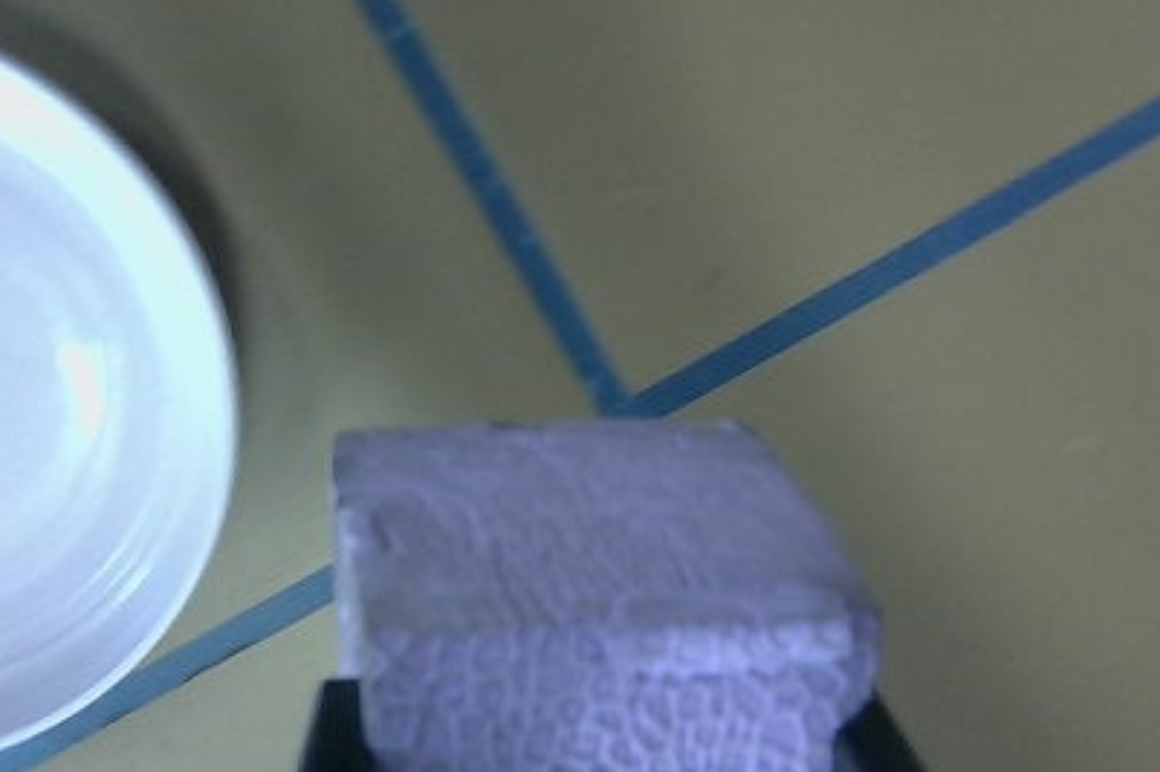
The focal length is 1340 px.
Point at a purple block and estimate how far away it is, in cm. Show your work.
Location: (608, 628)
Edges: (363, 692), (866, 692)
Span in pixels = 866 - 363 = 503 px
Real span ~ 5.2 cm
Depth = focal length * real span / span in pixels = 1340 * 5.2 / 503 = 13.9 cm
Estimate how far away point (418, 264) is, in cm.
35.8
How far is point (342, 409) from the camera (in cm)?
36.4
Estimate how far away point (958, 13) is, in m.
0.354
